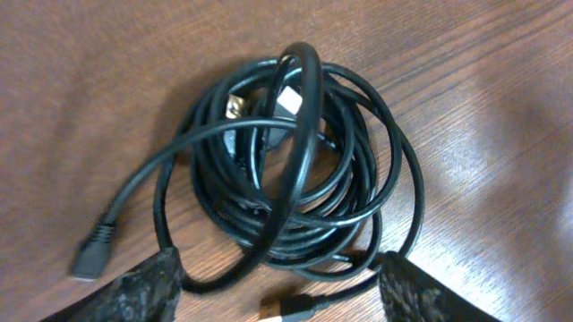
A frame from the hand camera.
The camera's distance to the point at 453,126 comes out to 8 inches.
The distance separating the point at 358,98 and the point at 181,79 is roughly 4 inches.
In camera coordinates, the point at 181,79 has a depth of 7 inches.
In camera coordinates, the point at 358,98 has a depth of 7 inches.
